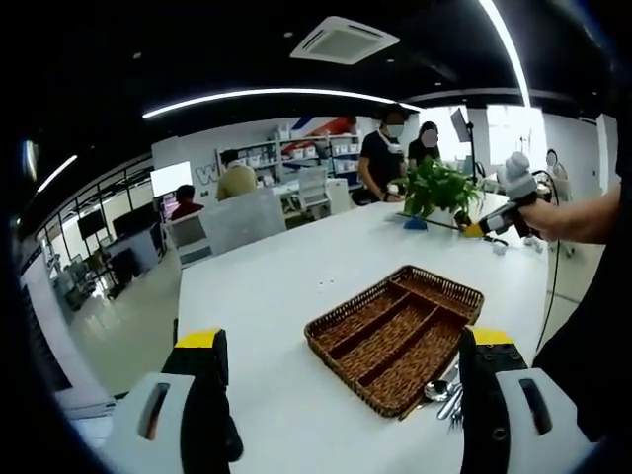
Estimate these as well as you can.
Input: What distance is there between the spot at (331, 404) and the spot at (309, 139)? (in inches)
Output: About 208.9 in apart.
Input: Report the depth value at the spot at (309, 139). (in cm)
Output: The depth is 470.8 cm.
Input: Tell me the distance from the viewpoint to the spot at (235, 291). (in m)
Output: The depth is 0.635 m.
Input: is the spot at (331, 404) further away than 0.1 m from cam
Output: yes
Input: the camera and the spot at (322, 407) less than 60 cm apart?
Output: yes
